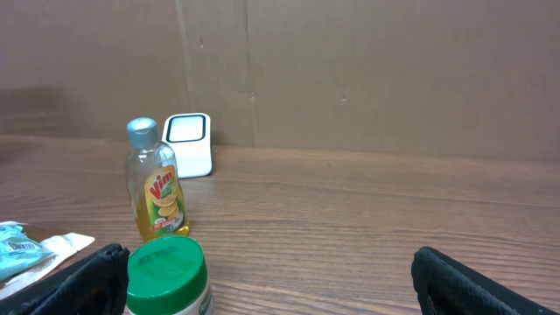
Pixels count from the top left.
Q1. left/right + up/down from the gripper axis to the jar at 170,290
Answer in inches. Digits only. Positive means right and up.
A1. (-3.1, -4.2)

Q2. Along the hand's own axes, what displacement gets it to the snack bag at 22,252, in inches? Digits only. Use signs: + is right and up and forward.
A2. (-11.3, -6.2, 6.6)

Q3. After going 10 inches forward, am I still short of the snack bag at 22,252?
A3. No.

